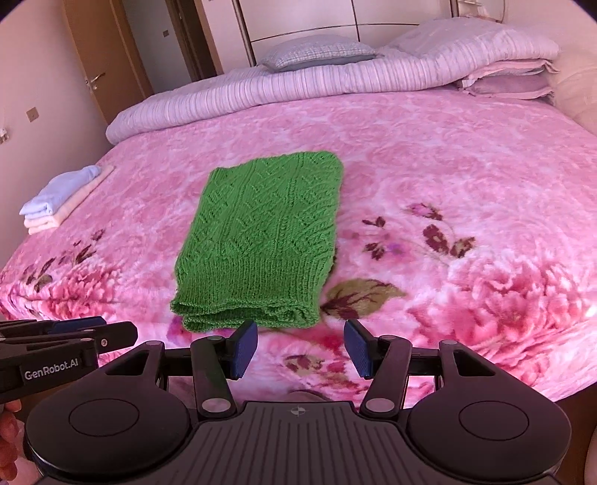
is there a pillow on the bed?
yes, near the headboard
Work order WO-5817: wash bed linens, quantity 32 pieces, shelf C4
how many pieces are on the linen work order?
The work order lists 32 pieces.
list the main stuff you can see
bed, floral bedspread, green knit, pillows, rolled quilt, folded cloths, door, gripper
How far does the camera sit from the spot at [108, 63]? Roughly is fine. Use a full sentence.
The estimated depth of the spot at [108, 63] from the camera is 1.41 m.
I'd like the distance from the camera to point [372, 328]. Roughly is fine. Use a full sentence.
From the viewpoint of this photo, point [372, 328] is 0.26 m away.
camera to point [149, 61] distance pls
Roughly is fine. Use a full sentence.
Point [149, 61] is at a depth of 2.43 m.
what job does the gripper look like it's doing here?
It looks set up to handle or fold the green knitted item on the bed.
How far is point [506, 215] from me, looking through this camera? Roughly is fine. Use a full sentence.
The distance between the lens and point [506, 215] is 0.31 m.
